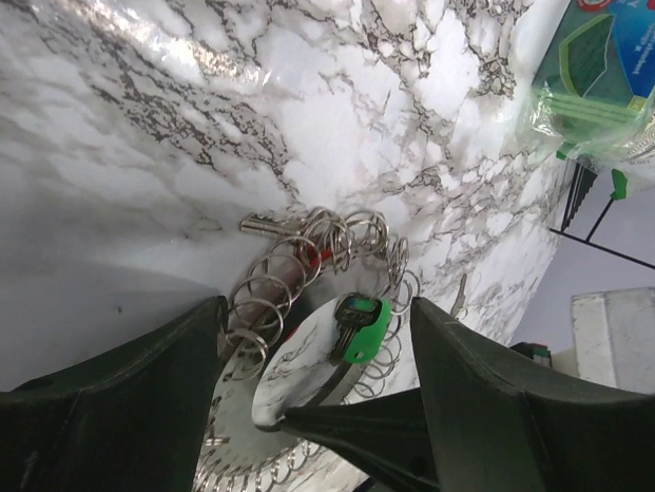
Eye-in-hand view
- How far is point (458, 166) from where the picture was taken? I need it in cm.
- approx. 26cm
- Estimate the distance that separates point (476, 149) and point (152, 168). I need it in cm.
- approx. 22cm
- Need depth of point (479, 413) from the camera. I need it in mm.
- approx. 74mm
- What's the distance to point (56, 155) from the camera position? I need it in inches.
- approx. 4in
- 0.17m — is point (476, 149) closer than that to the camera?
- no
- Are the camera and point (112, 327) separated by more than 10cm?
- yes
